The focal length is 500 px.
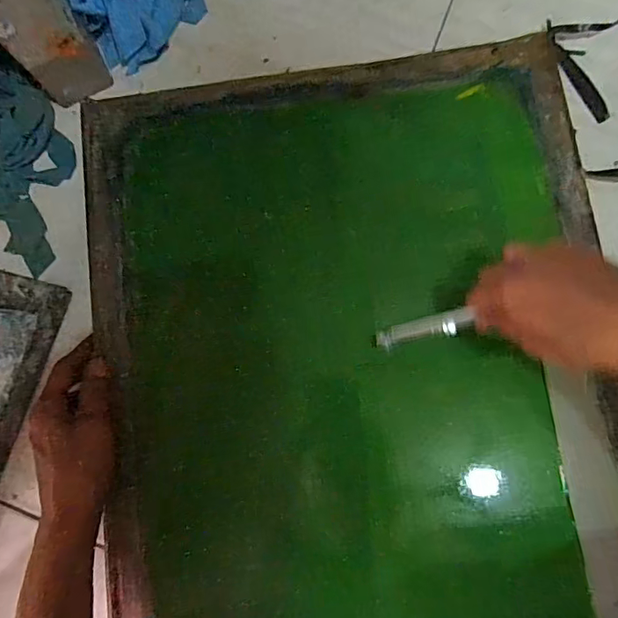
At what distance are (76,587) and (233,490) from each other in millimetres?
138

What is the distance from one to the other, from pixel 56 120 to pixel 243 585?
1.591 feet

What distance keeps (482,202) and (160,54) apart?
0.359 metres

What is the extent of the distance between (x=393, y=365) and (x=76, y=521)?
28.7cm

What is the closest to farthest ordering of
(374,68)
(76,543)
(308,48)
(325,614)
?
(76,543) → (325,614) → (374,68) → (308,48)

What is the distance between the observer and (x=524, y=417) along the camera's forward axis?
16.60 inches

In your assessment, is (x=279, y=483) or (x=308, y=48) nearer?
(x=279, y=483)

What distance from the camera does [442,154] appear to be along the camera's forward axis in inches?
18.56

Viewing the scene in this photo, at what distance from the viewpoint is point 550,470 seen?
413mm

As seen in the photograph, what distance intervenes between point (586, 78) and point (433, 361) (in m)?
0.327

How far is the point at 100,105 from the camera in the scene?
0.468 meters

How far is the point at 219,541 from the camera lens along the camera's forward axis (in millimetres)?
437

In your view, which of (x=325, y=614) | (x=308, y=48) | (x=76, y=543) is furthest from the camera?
(x=308, y=48)

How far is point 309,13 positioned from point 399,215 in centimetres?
24.6

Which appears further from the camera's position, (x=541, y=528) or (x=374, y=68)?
(x=374, y=68)

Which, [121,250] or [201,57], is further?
[201,57]

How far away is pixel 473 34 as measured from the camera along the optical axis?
516 millimetres

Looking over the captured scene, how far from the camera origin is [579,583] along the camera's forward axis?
39.5 centimetres

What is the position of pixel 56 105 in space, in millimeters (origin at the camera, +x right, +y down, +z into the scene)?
(-261, -211, 509)

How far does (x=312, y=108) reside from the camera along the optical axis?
0.476 m

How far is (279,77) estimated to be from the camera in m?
0.476

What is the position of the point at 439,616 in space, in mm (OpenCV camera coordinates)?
(103, 245, 401)

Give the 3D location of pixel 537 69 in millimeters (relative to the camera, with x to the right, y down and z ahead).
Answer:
(214, -225, 467)
